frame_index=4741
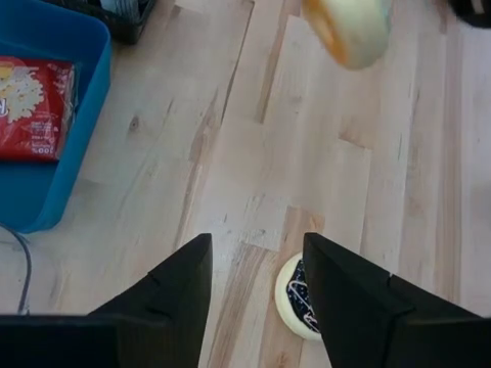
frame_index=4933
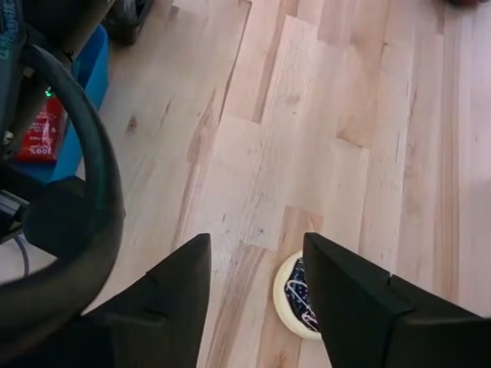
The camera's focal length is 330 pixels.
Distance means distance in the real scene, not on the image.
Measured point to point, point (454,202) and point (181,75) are 34.4 centimetres apart.
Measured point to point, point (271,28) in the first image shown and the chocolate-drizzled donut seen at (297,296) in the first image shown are 30.4 centimetres apart.
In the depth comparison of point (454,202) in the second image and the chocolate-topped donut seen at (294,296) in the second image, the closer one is the chocolate-topped donut seen at (294,296) in the second image.
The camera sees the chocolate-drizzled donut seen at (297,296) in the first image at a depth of 29.3 centimetres.
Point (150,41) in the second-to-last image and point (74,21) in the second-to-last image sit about 9.1 centimetres from each other.
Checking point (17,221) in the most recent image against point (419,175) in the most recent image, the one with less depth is point (17,221) in the most recent image.
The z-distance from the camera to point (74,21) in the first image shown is 27.5 centimetres.
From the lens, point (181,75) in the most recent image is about 35.4 centimetres away.
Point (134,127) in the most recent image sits 32.6 centimetres from the camera.
